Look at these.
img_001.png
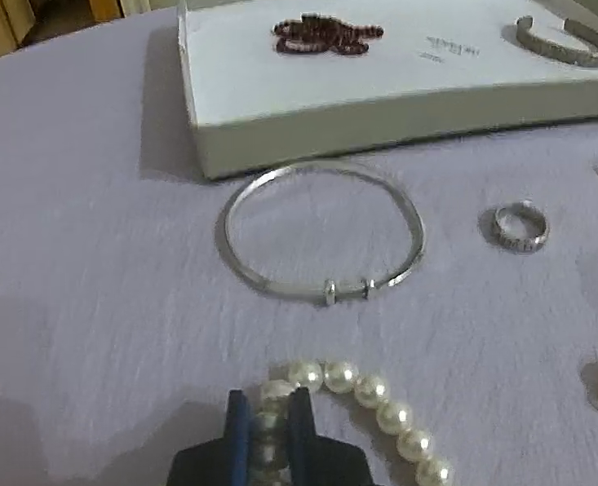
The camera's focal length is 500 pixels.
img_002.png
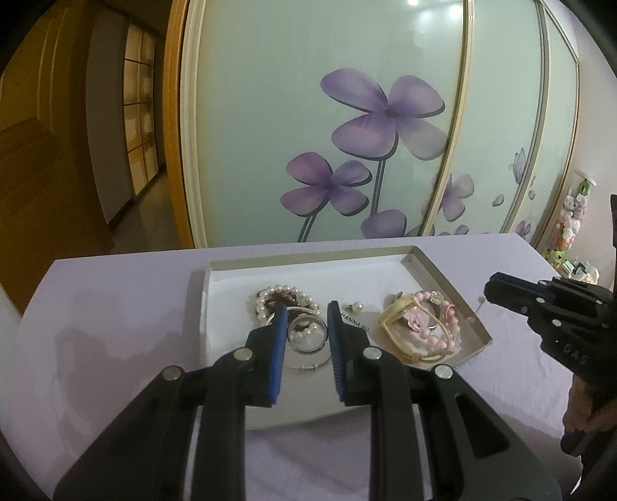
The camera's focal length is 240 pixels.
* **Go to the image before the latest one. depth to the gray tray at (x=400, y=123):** 19.9 centimetres.
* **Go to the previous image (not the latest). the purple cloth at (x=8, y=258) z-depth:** 18.3 centimetres.
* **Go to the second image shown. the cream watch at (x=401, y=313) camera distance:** 23.4 centimetres.
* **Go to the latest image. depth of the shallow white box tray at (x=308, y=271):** 30.1 centimetres.
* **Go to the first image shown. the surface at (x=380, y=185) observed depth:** 19.2 centimetres.
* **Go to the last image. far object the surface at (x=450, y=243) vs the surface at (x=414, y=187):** The surface at (x=414, y=187).
